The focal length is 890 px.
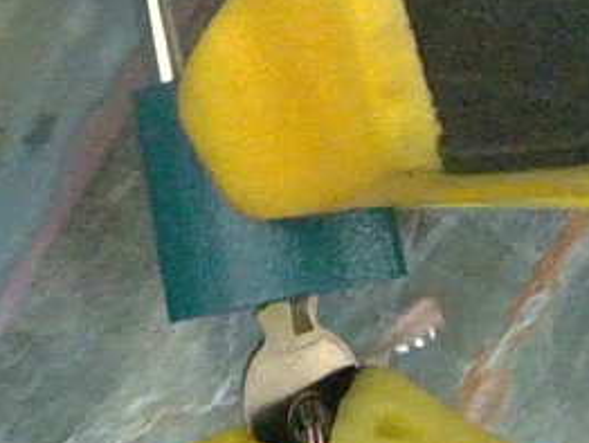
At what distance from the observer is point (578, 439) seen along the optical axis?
4.70 inches

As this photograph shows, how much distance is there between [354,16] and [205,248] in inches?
1.38

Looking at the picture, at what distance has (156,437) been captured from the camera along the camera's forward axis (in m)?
0.119

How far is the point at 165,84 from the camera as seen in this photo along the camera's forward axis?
8.9 centimetres

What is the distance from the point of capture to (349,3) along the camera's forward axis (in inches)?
2.39

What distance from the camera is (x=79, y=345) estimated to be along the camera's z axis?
0.401 feet

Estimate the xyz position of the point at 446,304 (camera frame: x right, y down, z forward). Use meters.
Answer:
(0.021, 0.011, 0.124)

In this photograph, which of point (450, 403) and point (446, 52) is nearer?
point (446, 52)

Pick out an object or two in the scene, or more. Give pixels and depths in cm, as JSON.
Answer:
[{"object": "small teal padlock", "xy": [252, 246], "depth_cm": 8.7}, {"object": "silver key", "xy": [295, 365], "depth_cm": 9.1}]

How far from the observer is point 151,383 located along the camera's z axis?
0.396 ft

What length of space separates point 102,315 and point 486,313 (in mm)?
53

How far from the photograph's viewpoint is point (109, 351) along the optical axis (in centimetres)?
12.2

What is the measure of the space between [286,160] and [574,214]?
68 millimetres

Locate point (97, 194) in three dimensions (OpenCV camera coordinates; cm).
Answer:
(-2.8, -0.4, 12.8)

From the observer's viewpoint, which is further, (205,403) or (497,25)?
(205,403)

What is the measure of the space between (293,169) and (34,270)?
0.063 meters

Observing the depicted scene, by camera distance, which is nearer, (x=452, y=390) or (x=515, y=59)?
(x=515, y=59)

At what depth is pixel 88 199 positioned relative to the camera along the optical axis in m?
0.128
